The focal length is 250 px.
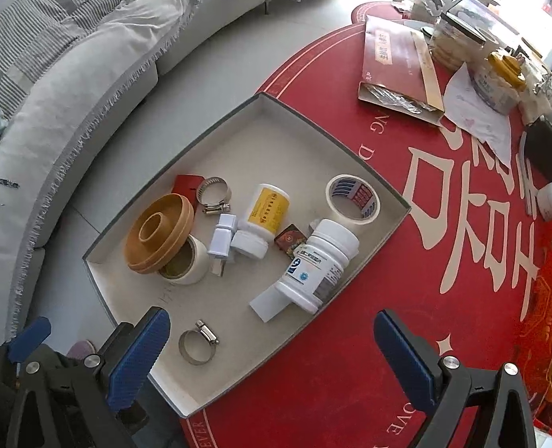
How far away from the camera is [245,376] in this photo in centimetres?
17.6

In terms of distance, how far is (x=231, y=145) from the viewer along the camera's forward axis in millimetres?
278

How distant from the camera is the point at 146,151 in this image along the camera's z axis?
2.768ft

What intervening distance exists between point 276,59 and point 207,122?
1.550 ft

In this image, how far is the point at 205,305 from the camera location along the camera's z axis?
0.734ft

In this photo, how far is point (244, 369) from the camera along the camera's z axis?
0.20 m

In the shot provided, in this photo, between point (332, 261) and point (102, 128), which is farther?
point (102, 128)

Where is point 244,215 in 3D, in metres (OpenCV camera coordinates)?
(-0.027, -0.007, 0.212)

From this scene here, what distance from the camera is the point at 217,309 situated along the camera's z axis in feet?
0.73

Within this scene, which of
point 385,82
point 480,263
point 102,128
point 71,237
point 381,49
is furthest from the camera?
point 71,237

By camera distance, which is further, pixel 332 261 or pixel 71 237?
pixel 71 237

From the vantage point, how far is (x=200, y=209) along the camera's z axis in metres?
0.26

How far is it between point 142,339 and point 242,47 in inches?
52.69

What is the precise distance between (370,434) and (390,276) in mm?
174

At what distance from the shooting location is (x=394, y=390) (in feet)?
0.61

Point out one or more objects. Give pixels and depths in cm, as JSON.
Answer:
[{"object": "white tape roll", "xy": [198, 263], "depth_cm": 21.1}, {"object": "red round table", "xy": [347, 384], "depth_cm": 19.3}, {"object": "white plug", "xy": [222, 240], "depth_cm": 20.9}, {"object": "brown envelope box", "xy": [395, 61], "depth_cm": 29.1}, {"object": "shallow grey box", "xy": [347, 153], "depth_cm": 23.1}, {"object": "tan spool", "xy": [160, 237], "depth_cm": 19.6}]

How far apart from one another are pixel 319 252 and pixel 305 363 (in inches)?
4.37

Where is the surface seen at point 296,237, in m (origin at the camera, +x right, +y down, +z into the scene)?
(0.019, 0.012, 0.226)
